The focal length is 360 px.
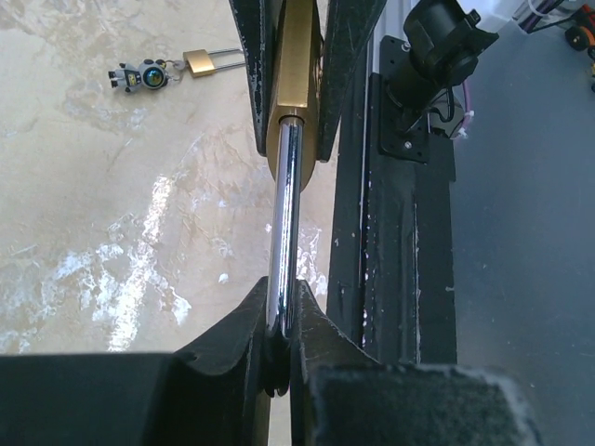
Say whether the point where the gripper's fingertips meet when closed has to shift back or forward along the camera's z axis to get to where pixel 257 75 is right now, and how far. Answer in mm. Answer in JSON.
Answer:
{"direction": "back", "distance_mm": 25}

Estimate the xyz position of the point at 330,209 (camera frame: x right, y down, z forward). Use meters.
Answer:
(0.030, -0.019, 0.410)

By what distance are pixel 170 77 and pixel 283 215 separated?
1.188ft

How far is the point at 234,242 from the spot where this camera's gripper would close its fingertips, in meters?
0.224

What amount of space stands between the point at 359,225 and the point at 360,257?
0.039 meters

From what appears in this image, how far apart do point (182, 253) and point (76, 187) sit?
0.377 feet

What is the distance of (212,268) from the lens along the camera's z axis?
1.142ft

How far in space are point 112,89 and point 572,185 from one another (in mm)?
632

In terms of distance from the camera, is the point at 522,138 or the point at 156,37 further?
the point at 522,138

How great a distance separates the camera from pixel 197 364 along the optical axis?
6.6 cm

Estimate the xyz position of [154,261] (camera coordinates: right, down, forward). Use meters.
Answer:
(-0.138, 0.033, 0.334)

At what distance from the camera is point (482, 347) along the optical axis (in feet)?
1.321

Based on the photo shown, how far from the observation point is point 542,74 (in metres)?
0.614

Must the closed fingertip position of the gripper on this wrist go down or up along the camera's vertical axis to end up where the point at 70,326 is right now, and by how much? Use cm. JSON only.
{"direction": "down", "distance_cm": 5.9}

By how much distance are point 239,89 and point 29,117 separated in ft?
0.696

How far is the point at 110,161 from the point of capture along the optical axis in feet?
1.155

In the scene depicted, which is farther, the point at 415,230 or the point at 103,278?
the point at 415,230

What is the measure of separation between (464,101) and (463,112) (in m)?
0.032

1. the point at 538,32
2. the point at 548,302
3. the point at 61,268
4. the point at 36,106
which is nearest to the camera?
the point at 61,268

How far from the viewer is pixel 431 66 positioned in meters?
0.390

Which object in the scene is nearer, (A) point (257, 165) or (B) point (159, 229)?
(B) point (159, 229)

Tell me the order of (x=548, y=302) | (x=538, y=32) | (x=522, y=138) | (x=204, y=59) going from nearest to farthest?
(x=204, y=59) → (x=548, y=302) → (x=522, y=138) → (x=538, y=32)

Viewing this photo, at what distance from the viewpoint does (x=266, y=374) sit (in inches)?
3.92

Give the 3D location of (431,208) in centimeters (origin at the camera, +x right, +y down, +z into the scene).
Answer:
(15.8, -2.1, 44.6)

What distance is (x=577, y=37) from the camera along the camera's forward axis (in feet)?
2.188

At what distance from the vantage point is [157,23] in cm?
42.1

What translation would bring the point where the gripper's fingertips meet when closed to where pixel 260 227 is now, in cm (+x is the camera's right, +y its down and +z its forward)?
(-3.6, -2.3, 23.0)
